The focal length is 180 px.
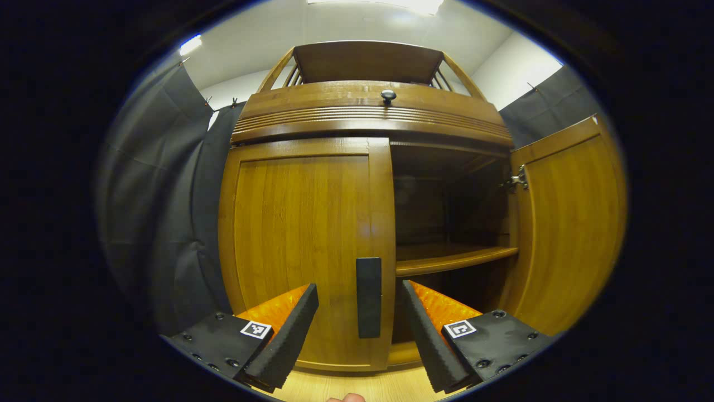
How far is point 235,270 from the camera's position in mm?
230

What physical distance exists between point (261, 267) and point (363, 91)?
1.301 ft

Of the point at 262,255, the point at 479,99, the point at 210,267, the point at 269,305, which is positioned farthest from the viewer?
the point at 210,267

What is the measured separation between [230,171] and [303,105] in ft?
0.625

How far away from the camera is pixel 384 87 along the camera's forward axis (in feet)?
0.936

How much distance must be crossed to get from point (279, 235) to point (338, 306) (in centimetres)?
15.2

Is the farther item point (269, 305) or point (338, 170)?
point (338, 170)

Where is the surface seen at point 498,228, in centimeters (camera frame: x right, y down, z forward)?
(33.9, 6.4, 32.1)

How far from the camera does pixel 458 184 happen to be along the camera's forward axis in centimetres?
53.0

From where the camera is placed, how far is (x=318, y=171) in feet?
0.855

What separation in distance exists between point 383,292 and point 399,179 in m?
0.467

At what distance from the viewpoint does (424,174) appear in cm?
53.6

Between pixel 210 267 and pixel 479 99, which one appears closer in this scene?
pixel 479 99

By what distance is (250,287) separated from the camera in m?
0.229

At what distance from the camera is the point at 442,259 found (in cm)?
29.1

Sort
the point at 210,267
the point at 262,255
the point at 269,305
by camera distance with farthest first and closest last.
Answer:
1. the point at 210,267
2. the point at 262,255
3. the point at 269,305

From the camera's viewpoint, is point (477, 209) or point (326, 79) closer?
point (477, 209)

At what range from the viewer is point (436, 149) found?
291 mm

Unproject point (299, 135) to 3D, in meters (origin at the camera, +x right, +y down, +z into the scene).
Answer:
(-0.094, -0.129, 0.266)

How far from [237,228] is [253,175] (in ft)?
0.336

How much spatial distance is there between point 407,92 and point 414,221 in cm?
47.4

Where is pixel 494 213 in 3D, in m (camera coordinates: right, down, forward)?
(0.340, 0.025, 0.342)

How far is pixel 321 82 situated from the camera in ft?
0.957
